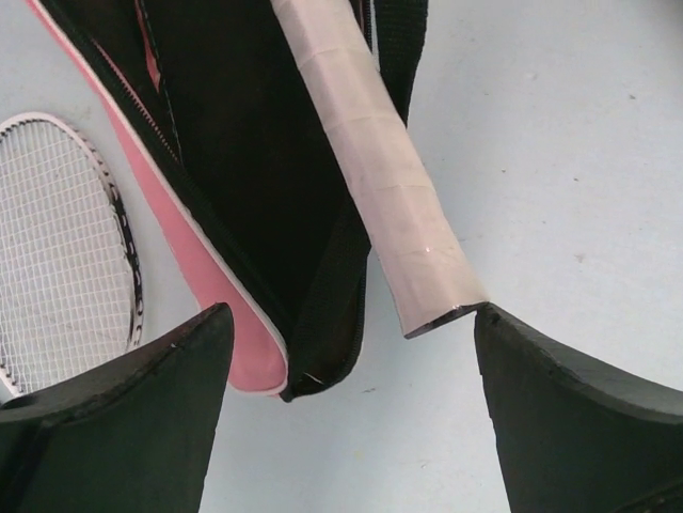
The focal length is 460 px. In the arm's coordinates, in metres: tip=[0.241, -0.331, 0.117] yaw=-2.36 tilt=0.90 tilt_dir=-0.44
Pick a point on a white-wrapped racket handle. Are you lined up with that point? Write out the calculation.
White-wrapped racket handle: pixel (433, 282)
Where the gripper would land if lowered straight down: (434, 281)
Gap right in the image ≈ 0.027 m
Gap up in the image ≈ 0.011 m
Image right, in the arm's axes = (cos(yaw), sin(yaw)) = (cos(-2.36), sin(-2.36)) = (-0.710, -0.704)
Image up, in the arm's axes = (-sin(yaw), cos(yaw)) = (0.704, -0.710)
Move = gap right × image right + gap up × image up = 0.027 × (-0.710, -0.704) + 0.011 × (0.704, -0.710) = (-0.011, -0.027) m
Target = tip + move = (0.241, -0.331) + (-0.011, -0.027) = (0.230, -0.358) m
Distance to move = √((-0.011)² + (-0.027)²) = 0.029 m
Lined up (within 0.02 m)? 0.029 ≥ 0.02, so no
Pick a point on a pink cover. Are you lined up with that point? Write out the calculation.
Pink cover: pixel (257, 376)
Where the gripper would land if lowered straight down: (434, 281)
Gap right in the image ≈ -0.085 m
Gap up in the image ≈ -0.050 m
Image right, in the arm's axes = (cos(yaw), sin(yaw)) = (cos(-2.36), sin(-2.36)) = (-0.710, -0.704)
Image up, in the arm's axes = (-sin(yaw), cos(yaw)) = (0.704, -0.710)
Move = gap right × image right + gap up × image up = -0.085 × (-0.710, -0.704) + (-0.050) × (0.704, -0.710) = (0.025, 0.095) m
Target = tip + move = (0.241, -0.331) + (0.025, 0.095) = (0.266, -0.236) m
Distance to move = √(0.025² + 0.095²) = 0.098 m
Lined up (within 0.02 m)? 0.098 ≥ 0.02, so no
